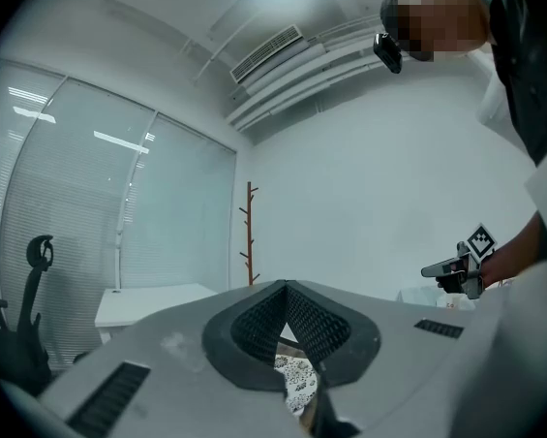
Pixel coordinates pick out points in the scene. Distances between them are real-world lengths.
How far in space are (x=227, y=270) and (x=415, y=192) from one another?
1937 mm

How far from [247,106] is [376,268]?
6.962 ft

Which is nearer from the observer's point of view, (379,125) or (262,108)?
(379,125)

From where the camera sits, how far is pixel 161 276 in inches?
40.83

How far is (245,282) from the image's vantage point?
5.664 ft

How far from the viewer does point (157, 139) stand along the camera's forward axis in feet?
3.39

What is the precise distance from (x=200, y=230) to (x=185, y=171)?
60.2 cm

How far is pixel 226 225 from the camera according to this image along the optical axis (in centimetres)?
163.2

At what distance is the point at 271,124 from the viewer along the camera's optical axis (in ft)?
6.22

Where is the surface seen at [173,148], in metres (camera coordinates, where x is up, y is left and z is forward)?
(0.658, 0.966, 1.168)

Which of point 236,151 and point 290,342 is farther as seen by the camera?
point 236,151

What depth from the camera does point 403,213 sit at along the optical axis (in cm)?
87.9

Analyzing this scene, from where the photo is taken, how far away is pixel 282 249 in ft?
4.99

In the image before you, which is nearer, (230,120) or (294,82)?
(294,82)

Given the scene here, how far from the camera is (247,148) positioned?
196.1 cm

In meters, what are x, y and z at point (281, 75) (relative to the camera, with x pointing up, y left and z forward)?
(1.477, -0.062, 1.109)

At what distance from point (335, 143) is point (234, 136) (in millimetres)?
1310
